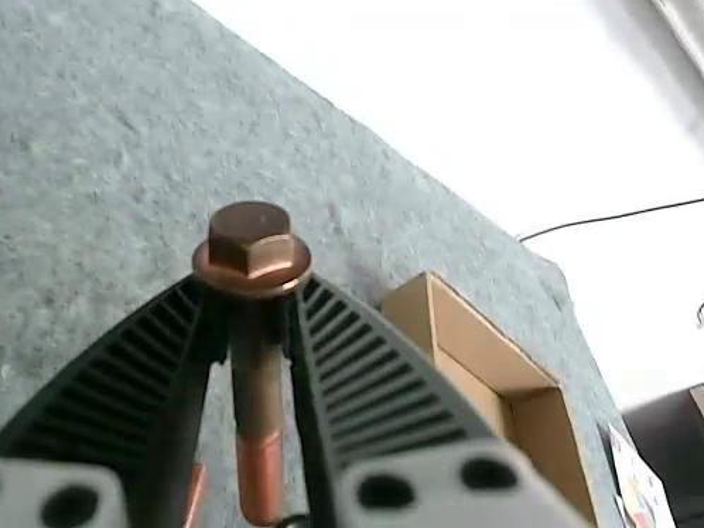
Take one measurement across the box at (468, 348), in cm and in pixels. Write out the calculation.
Real size ~ 15.9 cm
Endpoints: (404, 284), (580, 460)
Size in pixels = sqrt((580 - 404)**2 + (460 - 284)**2) = 249 px
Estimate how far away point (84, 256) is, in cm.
26.2
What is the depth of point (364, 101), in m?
0.549
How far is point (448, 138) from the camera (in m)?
0.596
